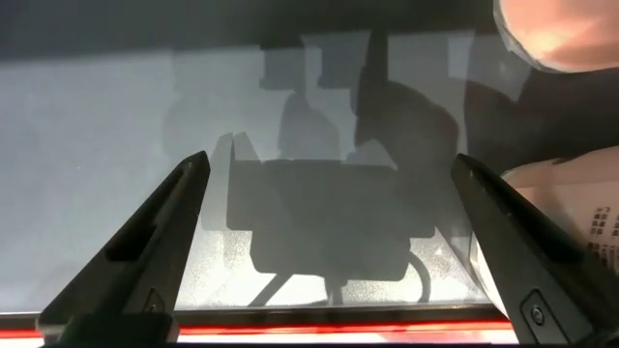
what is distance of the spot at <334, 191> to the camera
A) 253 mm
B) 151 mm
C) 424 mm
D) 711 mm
B
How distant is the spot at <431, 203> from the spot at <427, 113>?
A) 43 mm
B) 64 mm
A
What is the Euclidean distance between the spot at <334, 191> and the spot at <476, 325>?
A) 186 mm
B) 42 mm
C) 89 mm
C
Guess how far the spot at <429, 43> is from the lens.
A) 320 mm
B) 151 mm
B
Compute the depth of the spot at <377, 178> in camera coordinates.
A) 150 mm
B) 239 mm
A
